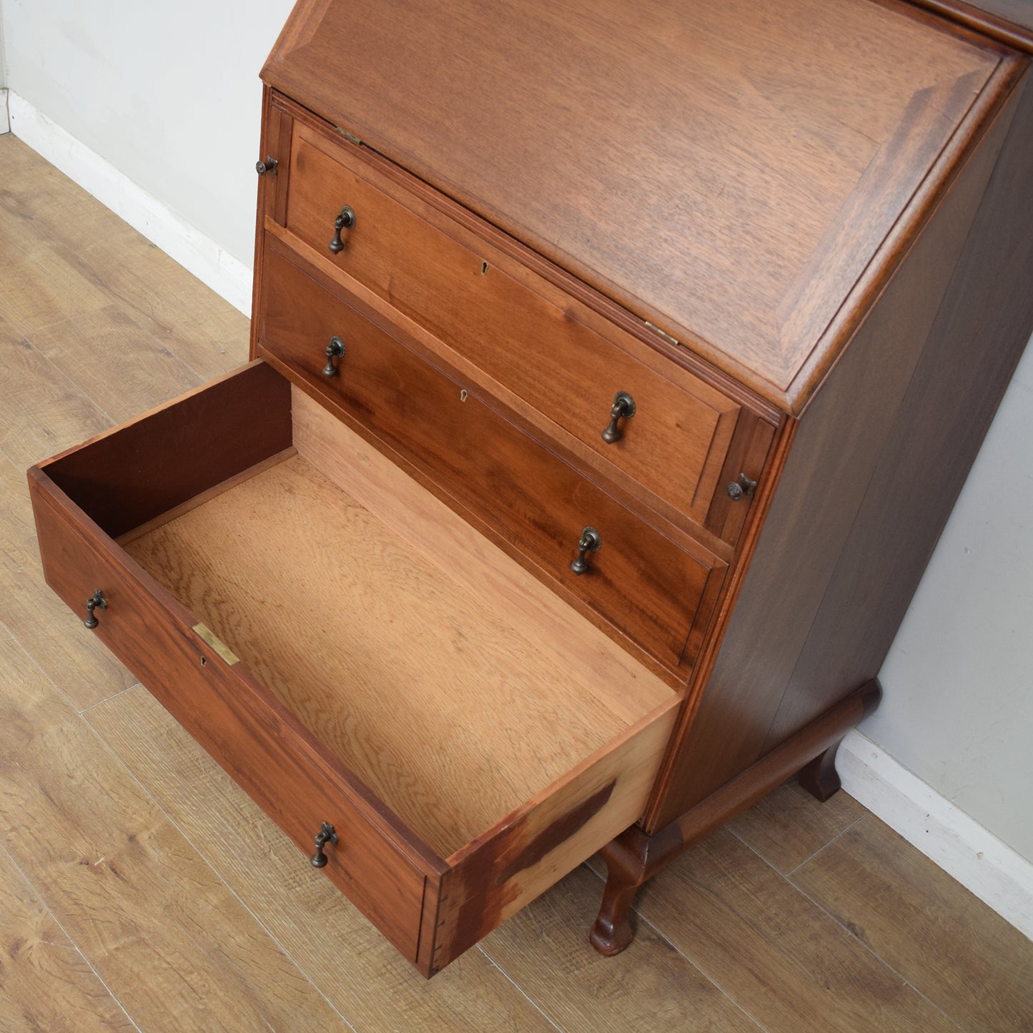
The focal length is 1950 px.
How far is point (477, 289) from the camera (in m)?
1.941
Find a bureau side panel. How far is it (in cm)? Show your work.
Position in the image: (822, 511)
Endpoints: (657, 826), (1014, 98)
Apparent span = √((1014 − 657)² + (826 − 98)²) = 811 px
Actual span ≈ 77.0 cm
Distance = focal length × actual span ÷ apparent span = 1950 × 77.0 ÷ 811 = 185.1 cm
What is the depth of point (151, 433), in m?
2.188
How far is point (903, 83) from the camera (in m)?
1.676
